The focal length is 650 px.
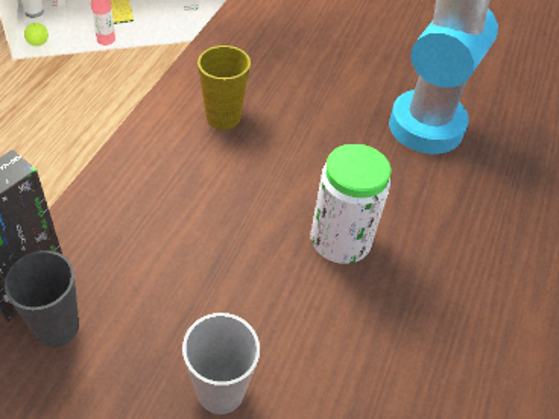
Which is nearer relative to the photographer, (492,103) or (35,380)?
(35,380)

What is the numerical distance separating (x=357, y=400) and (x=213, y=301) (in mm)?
182

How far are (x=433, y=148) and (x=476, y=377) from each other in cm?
30.9

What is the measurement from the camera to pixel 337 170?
688mm

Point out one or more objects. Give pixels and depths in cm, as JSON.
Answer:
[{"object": "cup", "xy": [224, 90], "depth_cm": 83.4}]

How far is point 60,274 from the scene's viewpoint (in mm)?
662

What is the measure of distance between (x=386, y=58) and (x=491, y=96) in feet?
0.533

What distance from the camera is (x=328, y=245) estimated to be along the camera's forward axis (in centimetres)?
75.6

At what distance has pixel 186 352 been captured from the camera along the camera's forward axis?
0.594 meters

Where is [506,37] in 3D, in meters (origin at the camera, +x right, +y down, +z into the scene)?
(0.361, -0.277, 1.076)

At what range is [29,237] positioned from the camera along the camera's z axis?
64.4cm

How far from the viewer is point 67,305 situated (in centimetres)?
63.1

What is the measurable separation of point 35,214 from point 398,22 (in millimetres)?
706

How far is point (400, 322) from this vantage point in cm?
74.0

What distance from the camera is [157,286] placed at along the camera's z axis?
0.741 metres

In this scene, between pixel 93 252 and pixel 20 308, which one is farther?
pixel 93 252

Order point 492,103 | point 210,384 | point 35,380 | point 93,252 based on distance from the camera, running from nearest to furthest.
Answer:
point 210,384
point 35,380
point 93,252
point 492,103

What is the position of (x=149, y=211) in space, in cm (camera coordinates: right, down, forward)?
(-16.2, 0.3, 80.5)
